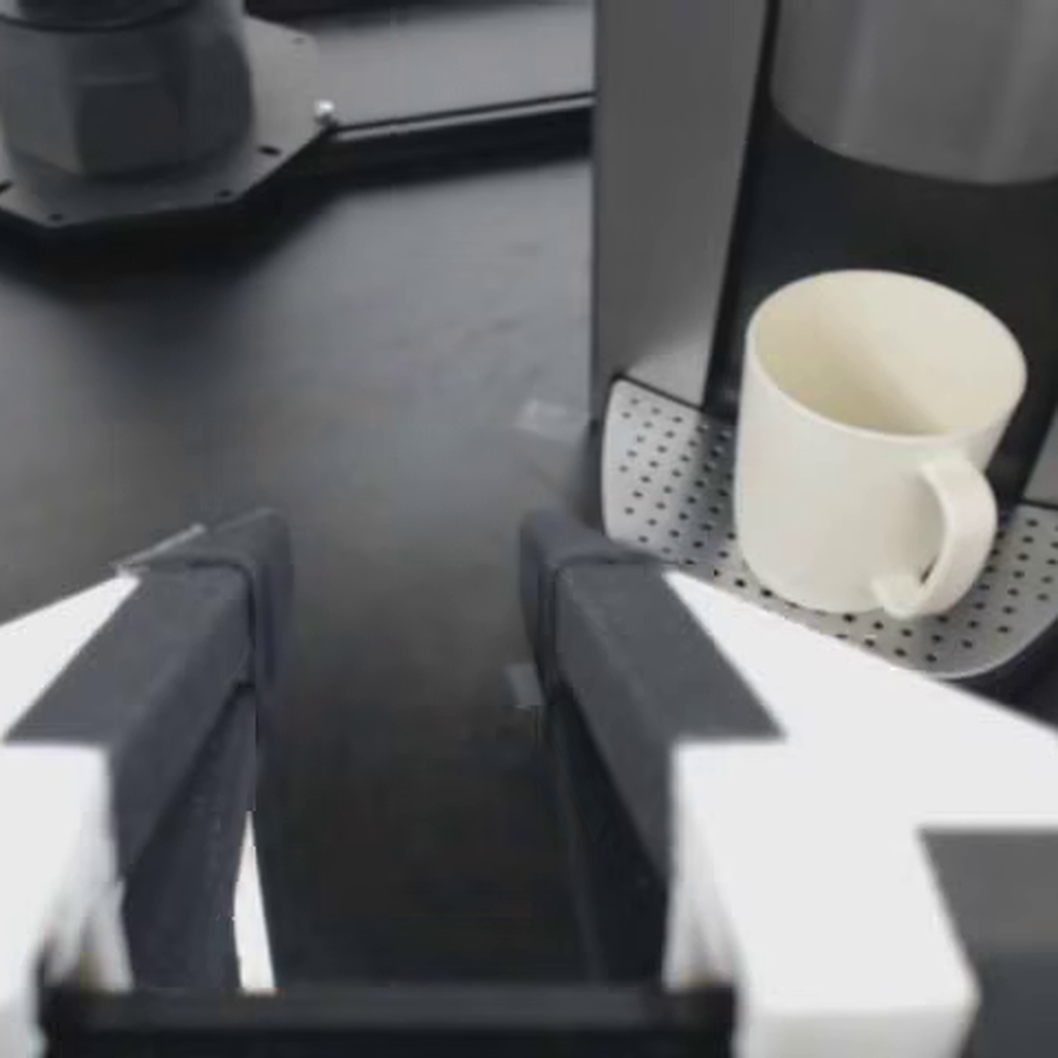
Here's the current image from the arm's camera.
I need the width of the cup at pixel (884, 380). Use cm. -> Maybe 7.4 cm.
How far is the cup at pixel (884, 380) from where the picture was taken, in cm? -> That's 45.9 cm.
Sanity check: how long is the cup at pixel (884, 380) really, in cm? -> Somewhere around 10.8 cm.
